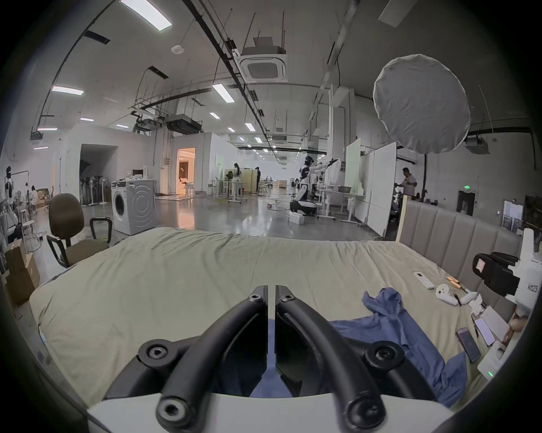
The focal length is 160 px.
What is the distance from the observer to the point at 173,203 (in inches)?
193.16

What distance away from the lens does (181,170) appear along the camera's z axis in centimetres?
685.0

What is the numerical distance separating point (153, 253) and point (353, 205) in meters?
4.504

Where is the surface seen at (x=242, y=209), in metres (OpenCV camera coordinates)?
(-0.808, -0.208, 4.526)

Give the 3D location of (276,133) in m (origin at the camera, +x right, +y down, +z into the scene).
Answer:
(0.252, -4.302, 7.576)

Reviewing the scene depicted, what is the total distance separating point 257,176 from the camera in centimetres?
713.0

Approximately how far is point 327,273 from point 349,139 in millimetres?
6275

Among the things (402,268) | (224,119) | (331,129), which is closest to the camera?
(402,268)

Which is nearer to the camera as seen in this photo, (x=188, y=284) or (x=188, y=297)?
(x=188, y=297)

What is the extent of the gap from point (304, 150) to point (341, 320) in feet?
24.647

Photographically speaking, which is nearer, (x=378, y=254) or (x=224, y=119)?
(x=378, y=254)

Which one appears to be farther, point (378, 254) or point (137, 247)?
point (378, 254)

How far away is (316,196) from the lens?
15.810ft

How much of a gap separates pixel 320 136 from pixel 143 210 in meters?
7.309

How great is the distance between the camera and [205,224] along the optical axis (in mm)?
3046

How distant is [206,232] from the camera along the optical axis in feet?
3.482

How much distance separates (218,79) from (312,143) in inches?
193.45

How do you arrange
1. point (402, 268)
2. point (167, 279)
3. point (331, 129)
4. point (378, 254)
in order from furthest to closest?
point (331, 129) > point (378, 254) > point (402, 268) > point (167, 279)

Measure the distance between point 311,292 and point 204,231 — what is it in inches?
33.46

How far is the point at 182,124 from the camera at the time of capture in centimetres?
535.2

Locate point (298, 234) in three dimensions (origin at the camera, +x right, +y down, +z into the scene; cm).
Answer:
(46.2, 30.1, 272.5)

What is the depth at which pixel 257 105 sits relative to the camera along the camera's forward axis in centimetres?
652.0

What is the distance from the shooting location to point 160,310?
0.354m
